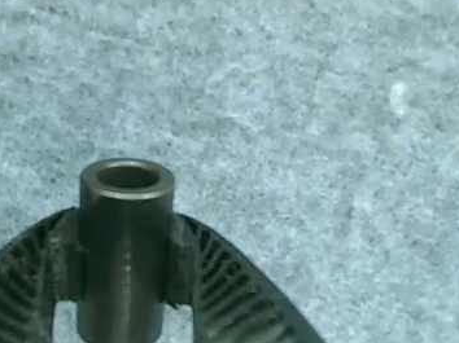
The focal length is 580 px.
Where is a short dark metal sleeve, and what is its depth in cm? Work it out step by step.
Position in the image: (125, 212)
Opposite edges: (82, 254), (166, 257)
Apparent size = √((166 − 82)² + (257 − 254)²) = 84 px
Real size ≈ 1.6 cm
Depth = focal length × real size / apparent size = 580 × 1.6 / 84 = 11.0 cm
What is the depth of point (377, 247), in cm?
15.7
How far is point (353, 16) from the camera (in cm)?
16.3
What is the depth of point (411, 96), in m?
0.161
